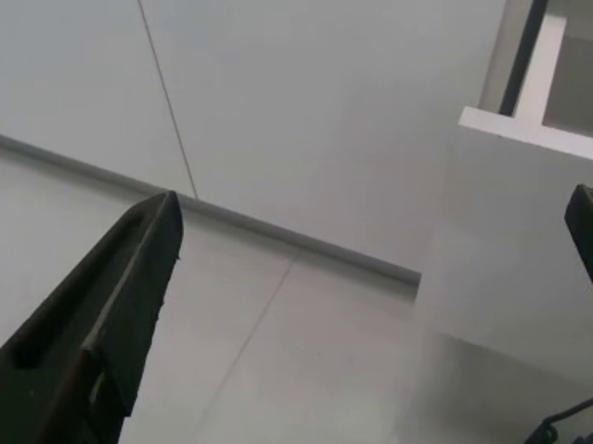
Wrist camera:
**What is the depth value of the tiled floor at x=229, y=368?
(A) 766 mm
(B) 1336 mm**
(A) 766 mm

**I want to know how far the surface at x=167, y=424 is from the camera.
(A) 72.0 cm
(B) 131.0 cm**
(A) 72.0 cm

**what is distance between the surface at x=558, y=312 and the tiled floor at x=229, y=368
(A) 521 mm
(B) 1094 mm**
(A) 521 mm

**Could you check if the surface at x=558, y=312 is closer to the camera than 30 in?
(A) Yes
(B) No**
(A) Yes

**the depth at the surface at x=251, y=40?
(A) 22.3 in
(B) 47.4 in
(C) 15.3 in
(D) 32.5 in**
(A) 22.3 in

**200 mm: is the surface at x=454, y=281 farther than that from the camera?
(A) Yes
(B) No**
(A) Yes

